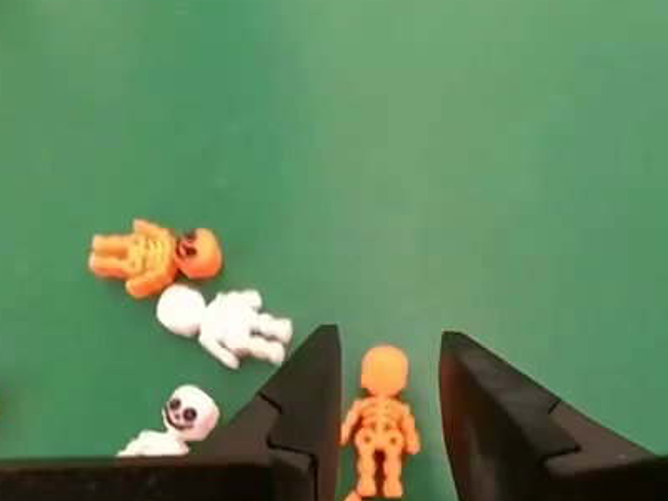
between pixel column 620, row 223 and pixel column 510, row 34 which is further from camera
pixel column 510, row 34
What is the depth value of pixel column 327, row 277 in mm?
roughly 157 millimeters
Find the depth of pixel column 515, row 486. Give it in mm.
roughly 65 millimeters
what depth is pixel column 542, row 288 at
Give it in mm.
roughly 153 millimeters
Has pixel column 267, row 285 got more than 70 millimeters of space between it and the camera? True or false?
true
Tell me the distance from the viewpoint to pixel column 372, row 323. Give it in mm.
roughly 151 millimeters
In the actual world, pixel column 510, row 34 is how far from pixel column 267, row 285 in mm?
roughly 125 millimeters
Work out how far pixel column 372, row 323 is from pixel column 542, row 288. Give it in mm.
roughly 50 millimeters
